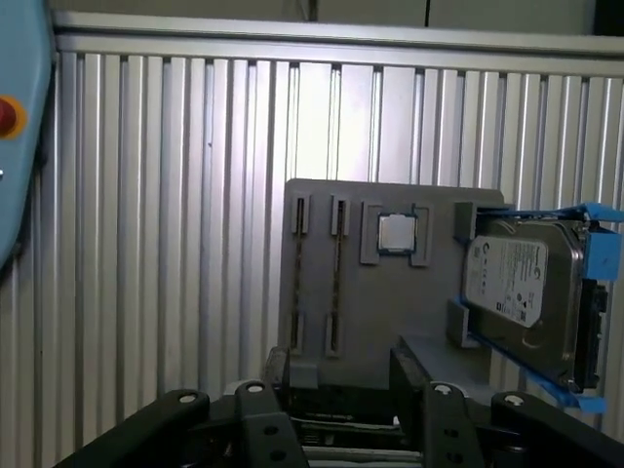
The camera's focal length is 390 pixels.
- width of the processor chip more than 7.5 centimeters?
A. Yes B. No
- B
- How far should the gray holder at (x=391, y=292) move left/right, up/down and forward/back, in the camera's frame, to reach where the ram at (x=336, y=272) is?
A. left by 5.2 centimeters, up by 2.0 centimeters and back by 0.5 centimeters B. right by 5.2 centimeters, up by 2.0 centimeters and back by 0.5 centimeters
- A
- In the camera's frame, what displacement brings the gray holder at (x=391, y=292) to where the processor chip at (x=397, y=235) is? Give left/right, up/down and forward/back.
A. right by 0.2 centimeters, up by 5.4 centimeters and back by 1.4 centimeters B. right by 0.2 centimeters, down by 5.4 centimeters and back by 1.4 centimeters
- A
